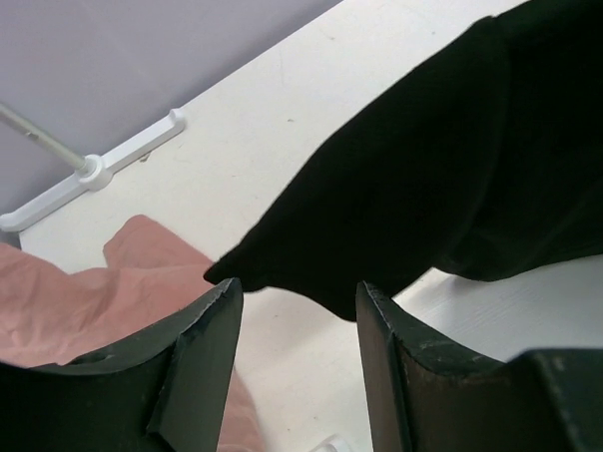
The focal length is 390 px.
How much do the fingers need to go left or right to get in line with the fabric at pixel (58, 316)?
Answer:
left 26.7 centimeters
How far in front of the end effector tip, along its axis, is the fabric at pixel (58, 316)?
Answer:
about 11.8 centimeters
